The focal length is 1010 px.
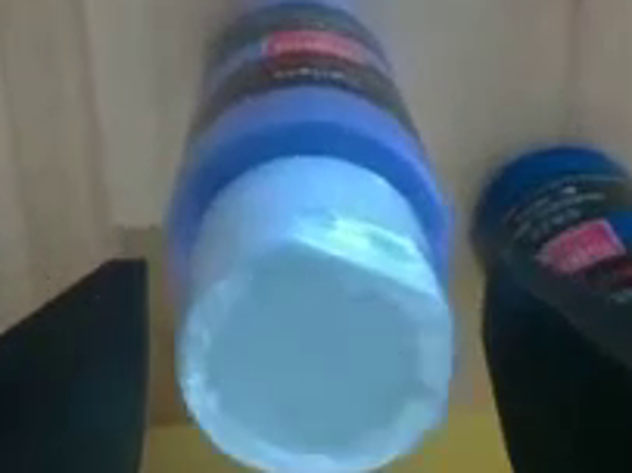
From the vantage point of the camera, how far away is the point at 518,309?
0.10 m

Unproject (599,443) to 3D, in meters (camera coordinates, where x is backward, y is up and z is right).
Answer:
(-0.087, -0.017, 0.023)

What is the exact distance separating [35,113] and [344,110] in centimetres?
9.2

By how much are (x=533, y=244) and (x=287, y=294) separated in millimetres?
85

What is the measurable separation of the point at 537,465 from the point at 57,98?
12.1 cm

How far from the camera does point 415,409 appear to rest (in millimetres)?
100

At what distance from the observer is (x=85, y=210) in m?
0.20

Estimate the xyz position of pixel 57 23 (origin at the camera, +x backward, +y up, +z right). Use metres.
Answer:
(-0.181, 0.039, -0.048)

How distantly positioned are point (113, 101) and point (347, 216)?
101mm

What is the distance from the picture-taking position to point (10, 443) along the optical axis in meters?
0.07

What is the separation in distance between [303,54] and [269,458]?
0.199 ft

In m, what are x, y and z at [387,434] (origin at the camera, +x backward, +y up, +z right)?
(-0.101, -0.019, 0.007)

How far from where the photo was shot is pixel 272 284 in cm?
9.3

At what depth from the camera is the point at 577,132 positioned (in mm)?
193

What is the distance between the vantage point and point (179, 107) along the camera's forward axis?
0.19 m

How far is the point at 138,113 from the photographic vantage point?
189mm

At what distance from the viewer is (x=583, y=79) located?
7.44 inches

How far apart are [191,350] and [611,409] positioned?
0.122ft
